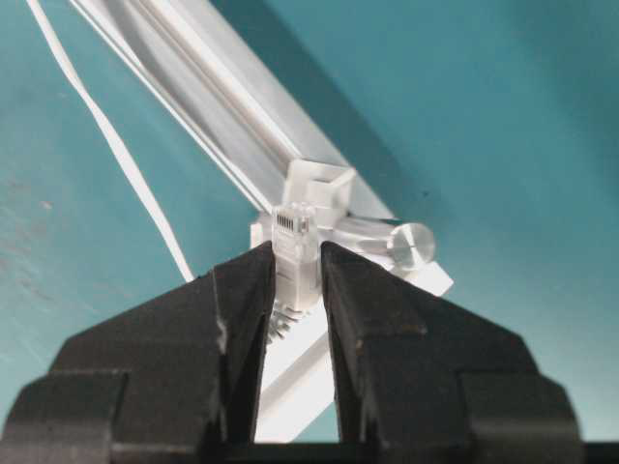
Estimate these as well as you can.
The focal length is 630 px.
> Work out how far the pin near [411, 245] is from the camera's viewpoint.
17.1 cm, roughly.
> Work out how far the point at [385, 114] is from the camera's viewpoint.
23.4 cm, roughly.
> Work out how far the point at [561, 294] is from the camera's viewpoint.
25.1 cm, roughly.
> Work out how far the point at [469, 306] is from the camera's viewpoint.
24.4 cm, roughly.
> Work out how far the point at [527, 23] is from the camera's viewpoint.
24.2 cm, roughly.
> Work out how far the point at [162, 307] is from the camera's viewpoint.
9.6 cm, roughly.
